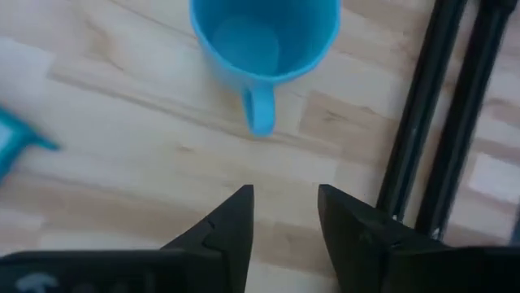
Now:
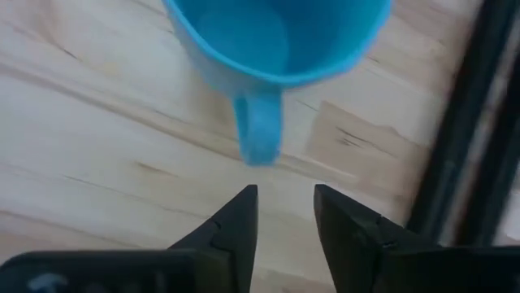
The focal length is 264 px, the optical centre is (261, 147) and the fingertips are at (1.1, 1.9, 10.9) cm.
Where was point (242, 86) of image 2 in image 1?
[246, 85]
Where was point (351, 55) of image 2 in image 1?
[320, 53]
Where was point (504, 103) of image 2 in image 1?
[461, 80]
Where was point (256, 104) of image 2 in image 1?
[257, 97]
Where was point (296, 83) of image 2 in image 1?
[284, 79]
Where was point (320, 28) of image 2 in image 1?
[299, 35]
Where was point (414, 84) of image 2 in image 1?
[385, 70]
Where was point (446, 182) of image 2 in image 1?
[412, 146]
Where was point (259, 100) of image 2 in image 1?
[259, 94]
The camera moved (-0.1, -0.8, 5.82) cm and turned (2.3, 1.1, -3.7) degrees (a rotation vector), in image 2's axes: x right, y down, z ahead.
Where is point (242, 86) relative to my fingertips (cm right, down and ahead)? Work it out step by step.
Same point in image 1: (246, 85)
Lens distortion: small
Without the rotation = (246, 85) rotated by (-2.3, -1.1, 3.7) degrees = (245, 95)
Shift in y = 95 − 86 = 9 px, too small to triangulate
Estimated depth ≈ 10.6 cm
Right of the camera = (x − centre x) × depth / focal length = (242 − 261) × 10.6 / 264 = -0.8 cm
Down from the camera = (y − centre y) × depth / focal length = (86 − 147) × 10.6 / 264 = -2.4 cm
From the fingertips = (right, down, depth) − fingertips = (-0.8, -2.4, 10.6) − (1.1, 1.9, 10.9) = (-1.9, -4.3, -0.3) cm
Between the fingers? no
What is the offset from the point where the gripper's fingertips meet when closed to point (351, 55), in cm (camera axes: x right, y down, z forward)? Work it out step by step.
Same point in image 1: (320, 53)
Lens distortion: small
Without the rotation = (320, 53) rotated by (-2.3, -1.1, 3.7) degrees = (319, 69)
Shift in x = 319 − 351 = -32 px
Pixels from centre = 319 − 261 = 58 px
Depth = (focal length × move right − pixels from centre × move ahead) / shift = (264 × (-0.1) − 58 × 5.82) / (-32) = (-26.4 − 337.56) / (-32) = -363.96 / (-32) = 11.4 cm
Right of the camera = (x − centre x) × depth / focal length = (351 − 261) × 11.4 / 264 = 3.9 cm
Down from the camera = (y − centre y) × depth / focal length = (55 − 147) × 11.4 / 264 = -4.0 cm
From the fingertips = (right, down, depth) − fingertips = (3.9, -4.0, 11.4) − (1.1, 1.9, 10.9) = (2.8, -5.9, 0.5) cm
Between the fingers? no
